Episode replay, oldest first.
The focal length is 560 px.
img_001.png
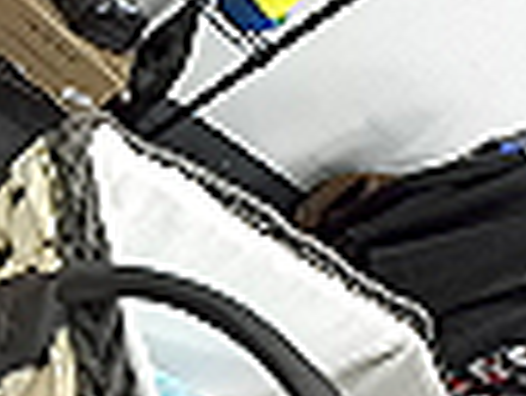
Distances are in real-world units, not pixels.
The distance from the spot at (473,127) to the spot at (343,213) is 0.58 m.
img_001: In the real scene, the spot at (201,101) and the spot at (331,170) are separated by 1.03 m, point to point.
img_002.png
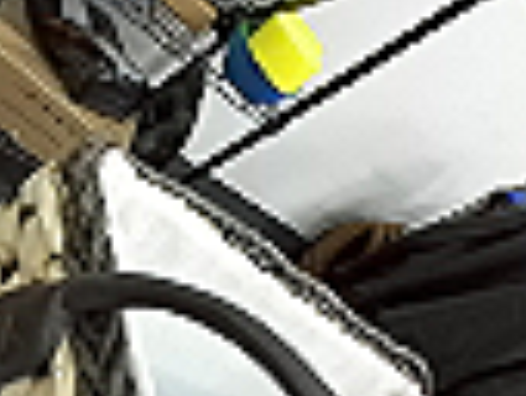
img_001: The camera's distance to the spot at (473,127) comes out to 2.06 m.
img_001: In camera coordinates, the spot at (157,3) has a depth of 1.46 m.
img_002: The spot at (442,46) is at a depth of 1.51 m.
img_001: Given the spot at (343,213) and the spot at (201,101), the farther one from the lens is the spot at (343,213).
